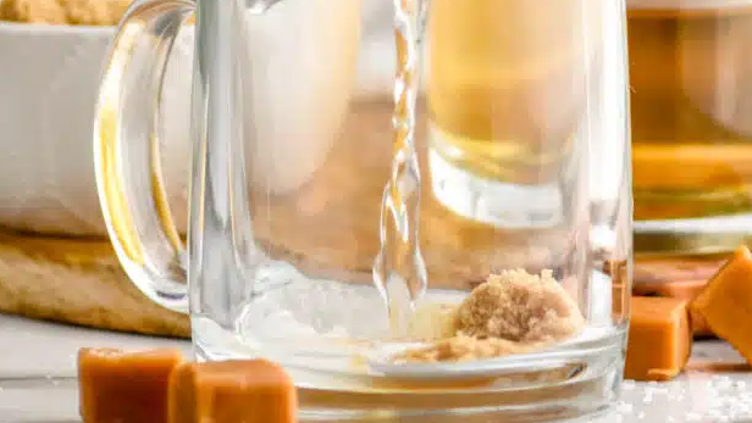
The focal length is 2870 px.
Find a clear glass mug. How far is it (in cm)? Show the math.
Position in the image: (336, 165)
Opposite edges: (104, 78), (629, 248)
Span in pixels = sqrt((629 - 104)^2 + (248 - 78)^2) = 552 px
True span: about 10.8 cm
Depth = focal length * true span / span in pixels = 2870 * 10.8 / 552 = 56.2 cm
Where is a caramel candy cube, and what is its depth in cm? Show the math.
Position in the image: (232, 407)
Opposite edges: (170, 406), (296, 407)
Span in pixels = sqrt((296 - 170)^2 + (407 - 406)^2) = 126 px
True span: about 2.4 cm
Depth = focal length * true span / span in pixels = 2870 * 2.4 / 126 = 54.7 cm
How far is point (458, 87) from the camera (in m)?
0.561
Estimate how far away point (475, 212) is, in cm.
55.3
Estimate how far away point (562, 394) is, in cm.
56.7
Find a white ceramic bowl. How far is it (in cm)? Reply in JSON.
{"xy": [57, 71], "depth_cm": 66.3}
